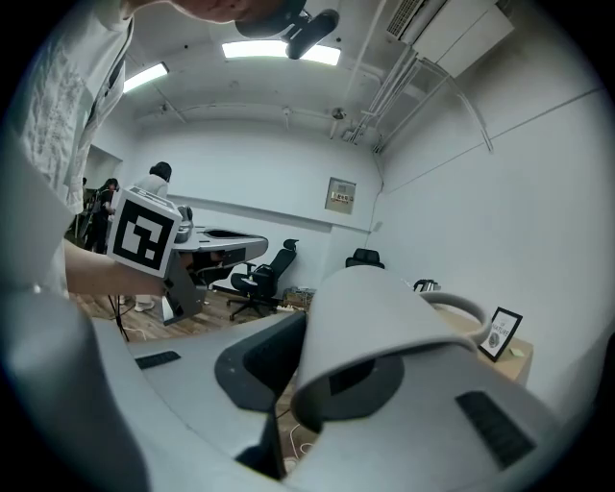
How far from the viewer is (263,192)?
219.8 centimetres

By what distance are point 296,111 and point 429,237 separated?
96.73 inches

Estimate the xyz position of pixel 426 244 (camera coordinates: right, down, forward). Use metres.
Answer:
(1.207, 0.014, 1.261)

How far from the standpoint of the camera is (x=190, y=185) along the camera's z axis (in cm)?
209.0

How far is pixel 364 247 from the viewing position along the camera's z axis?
233.9 centimetres

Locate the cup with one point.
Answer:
(375, 318)

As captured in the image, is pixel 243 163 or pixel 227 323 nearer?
pixel 227 323

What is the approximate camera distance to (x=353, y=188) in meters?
2.293

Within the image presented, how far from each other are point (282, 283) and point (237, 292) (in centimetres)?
77.8

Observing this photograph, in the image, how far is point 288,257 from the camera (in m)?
1.992

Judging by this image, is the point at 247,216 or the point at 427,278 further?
the point at 247,216

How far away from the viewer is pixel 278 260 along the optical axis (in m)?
2.078

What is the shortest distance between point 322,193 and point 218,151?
2032 mm

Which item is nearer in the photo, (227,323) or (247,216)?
(227,323)

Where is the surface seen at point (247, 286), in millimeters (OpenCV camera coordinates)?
(-743, 528, 1640)

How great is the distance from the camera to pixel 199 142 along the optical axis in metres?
2.062

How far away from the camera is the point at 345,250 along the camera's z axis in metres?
2.326

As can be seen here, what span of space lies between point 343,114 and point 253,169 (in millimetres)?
1601
